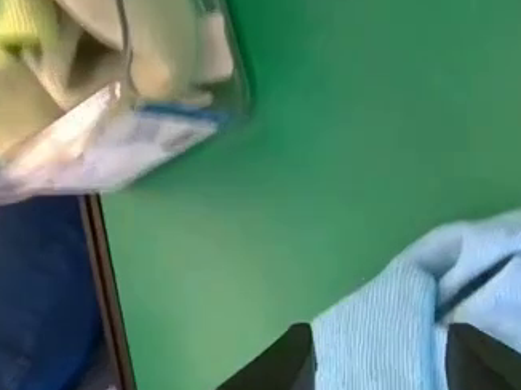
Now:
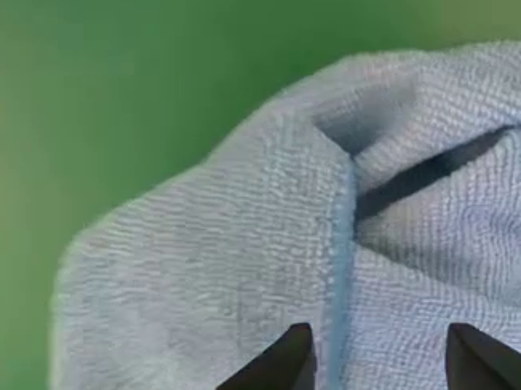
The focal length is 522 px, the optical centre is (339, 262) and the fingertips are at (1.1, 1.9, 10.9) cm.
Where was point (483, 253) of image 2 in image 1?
[517, 329]
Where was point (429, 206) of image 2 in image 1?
[476, 301]
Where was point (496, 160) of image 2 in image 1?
[509, 272]
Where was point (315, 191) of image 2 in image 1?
[412, 298]
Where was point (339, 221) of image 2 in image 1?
[425, 314]
